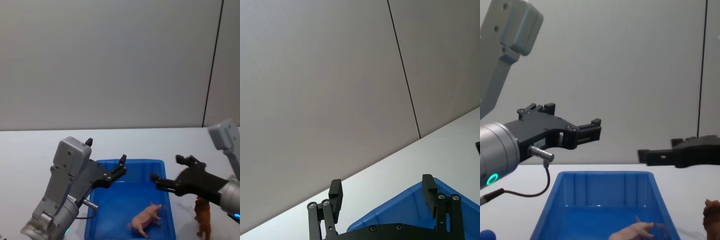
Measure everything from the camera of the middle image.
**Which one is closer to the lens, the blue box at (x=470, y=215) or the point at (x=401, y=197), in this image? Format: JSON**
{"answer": "blue box at (x=470, y=215)"}

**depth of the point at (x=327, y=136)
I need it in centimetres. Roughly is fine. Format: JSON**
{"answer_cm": 52}

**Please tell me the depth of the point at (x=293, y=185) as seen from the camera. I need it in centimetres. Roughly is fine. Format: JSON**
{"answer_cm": 51}

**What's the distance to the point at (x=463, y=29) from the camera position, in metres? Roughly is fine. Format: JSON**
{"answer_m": 0.64}

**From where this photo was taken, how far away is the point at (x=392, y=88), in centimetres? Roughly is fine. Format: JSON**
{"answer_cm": 58}

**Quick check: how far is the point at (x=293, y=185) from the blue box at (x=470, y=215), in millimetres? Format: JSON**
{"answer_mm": 401}

